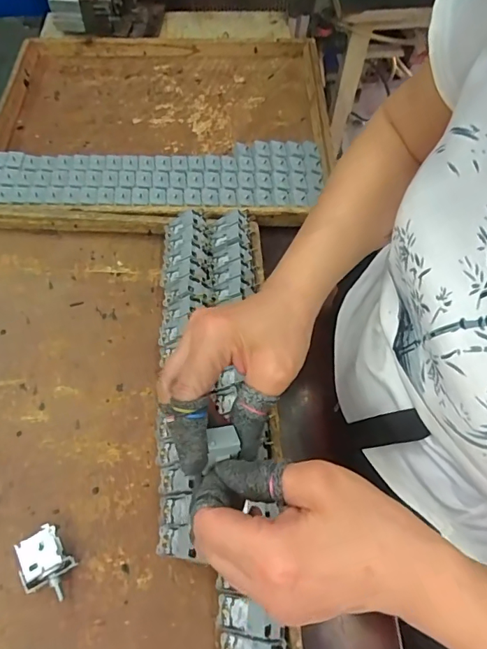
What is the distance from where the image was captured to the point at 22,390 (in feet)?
1.44

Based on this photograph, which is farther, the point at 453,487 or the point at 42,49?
the point at 42,49

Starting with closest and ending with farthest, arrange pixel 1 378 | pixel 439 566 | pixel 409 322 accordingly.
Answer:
1. pixel 439 566
2. pixel 409 322
3. pixel 1 378

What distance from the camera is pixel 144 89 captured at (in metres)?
0.72

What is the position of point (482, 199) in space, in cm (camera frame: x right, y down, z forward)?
(12.2, -6.5, 23.4)

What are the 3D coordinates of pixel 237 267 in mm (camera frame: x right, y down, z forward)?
(-8, -66, 492)

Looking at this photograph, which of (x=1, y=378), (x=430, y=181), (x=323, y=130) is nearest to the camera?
(x=430, y=181)

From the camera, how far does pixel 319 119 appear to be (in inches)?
26.53

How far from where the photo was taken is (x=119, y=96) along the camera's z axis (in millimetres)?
706

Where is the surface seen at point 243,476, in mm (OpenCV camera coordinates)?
(-1, 90, 271)

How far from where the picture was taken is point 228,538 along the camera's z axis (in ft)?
0.79

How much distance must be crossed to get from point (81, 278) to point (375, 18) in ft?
2.44

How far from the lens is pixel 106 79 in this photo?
0.73 metres

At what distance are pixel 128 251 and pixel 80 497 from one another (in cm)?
28.6

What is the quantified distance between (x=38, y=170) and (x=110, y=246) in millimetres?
169

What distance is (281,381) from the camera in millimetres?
292

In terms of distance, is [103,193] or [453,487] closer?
[453,487]

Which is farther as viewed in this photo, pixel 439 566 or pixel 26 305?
pixel 26 305

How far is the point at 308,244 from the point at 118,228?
296 millimetres

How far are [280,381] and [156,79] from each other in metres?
0.66

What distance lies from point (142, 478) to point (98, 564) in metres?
0.08

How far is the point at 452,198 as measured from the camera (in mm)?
251

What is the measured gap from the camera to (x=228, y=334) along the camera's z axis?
28.2cm
